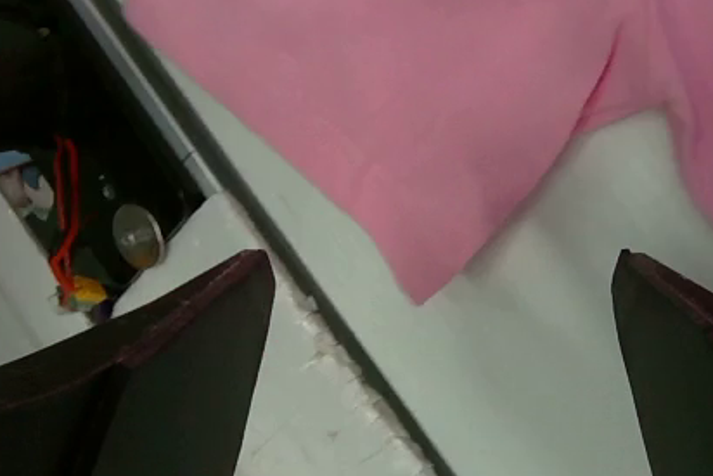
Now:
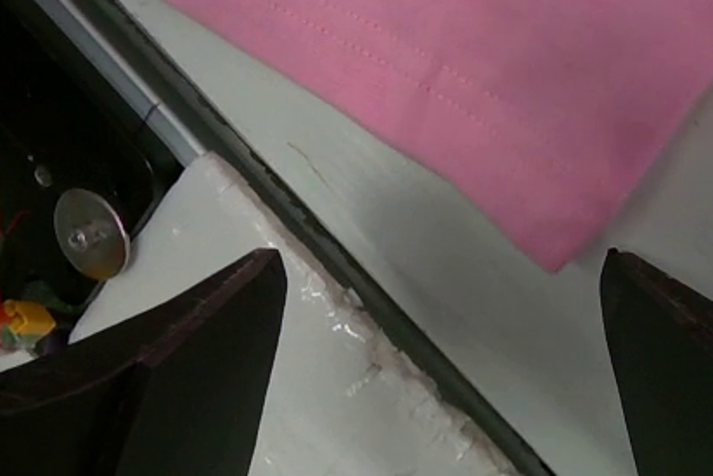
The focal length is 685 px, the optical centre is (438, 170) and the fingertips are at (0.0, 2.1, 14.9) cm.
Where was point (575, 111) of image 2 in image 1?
[445, 204]
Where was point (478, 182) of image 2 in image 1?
[386, 239]
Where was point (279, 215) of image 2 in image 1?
[267, 240]
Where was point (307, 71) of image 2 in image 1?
[290, 150]
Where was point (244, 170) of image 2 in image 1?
[247, 206]
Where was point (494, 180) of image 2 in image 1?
[396, 239]
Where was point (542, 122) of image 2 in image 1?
[427, 207]
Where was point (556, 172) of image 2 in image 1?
[430, 240]
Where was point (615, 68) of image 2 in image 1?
[470, 180]
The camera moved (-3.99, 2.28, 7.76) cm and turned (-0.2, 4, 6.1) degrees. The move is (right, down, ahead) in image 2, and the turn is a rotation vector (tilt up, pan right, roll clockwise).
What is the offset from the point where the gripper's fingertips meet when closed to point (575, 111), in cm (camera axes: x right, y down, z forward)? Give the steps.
In image 1: (445, 204)
Lens distortion: small
Corrected for the turn = (445, 204) rotated by (0.2, -4, -6.1) degrees = (401, 203)
Shift in x = 401 - 575 = -174 px
Pixels from centre = 401 - 438 = -37 px
Depth = (focal length * move right - pixels from centre * move ahead) / shift = (685 * (-3.99) - (-37) * 7.76) / (-174) = (-2733.15 - (-287.12)) / (-174) = -2446.03 / (-174) = 14.1 cm
Right of the camera = (x - centre x) * depth / focal length = (575 - 438) * 14.1 / 685 = 2.8 cm
Down from the camera = (y - centre y) * depth / focal length = (111 - 170) * 14.1 / 685 = -1.2 cm
Offset = (right, down, depth) - fingertips = (2.8, -1.2, 14.1) - (0.0, 2.1, 14.9) = (2.8, -3.3, -0.8) cm
Between the fingers? no
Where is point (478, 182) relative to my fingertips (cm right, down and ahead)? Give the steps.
In image 1: (386, 239)
Lens distortion: small
Corrected for the turn = (386, 239) rotated by (0.2, -4, -6.1) degrees = (345, 245)
Shift in x = 345 - 478 = -133 px
Pixels from centre = 345 - 438 = -93 px
Depth = (focal length * move right - pixels from centre * move ahead) / shift = (685 * (-3.99) - (-93) * 7.76) / (-133) = (-2733.15 - (-721.68)) / (-133) = -2011.47 / (-133) = 15.1 cm
Right of the camera = (x - centre x) * depth / focal length = (478 - 438) * 15.1 / 685 = 0.9 cm
Down from the camera = (y - centre y) * depth / focal length = (182 - 170) * 15.1 / 685 = 0.3 cm
Offset = (right, down, depth) - fingertips = (0.9, 0.3, 15.1) - (0.0, 2.1, 14.9) = (0.9, -1.8, 0.2) cm
Between the fingers? maybe
